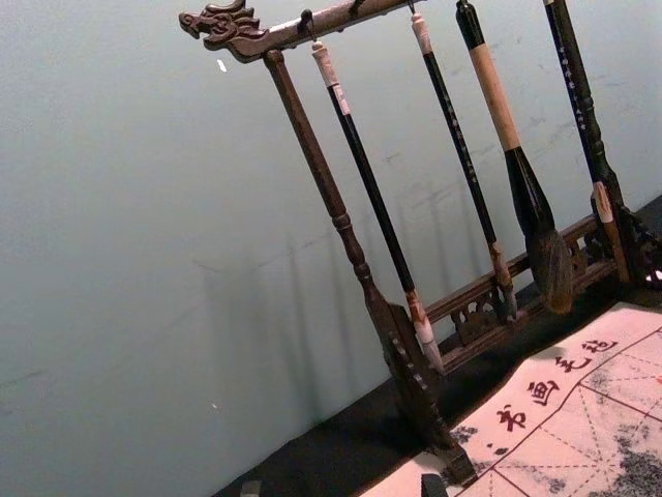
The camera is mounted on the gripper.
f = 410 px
Question: Estimate the camera's range to pixel (424, 446). Give it in inches. Format: JSON
Answer: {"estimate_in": 10.0}

Question: Distance from pixel (602, 233) to pixel (424, 446), in inches? Format: JSON
Answer: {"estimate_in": 8.2}

Question: Estimate the distance that separates pixel (362, 105) and pixel (146, 239). Give it in inches. Format: JSON
Answer: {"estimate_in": 8.9}

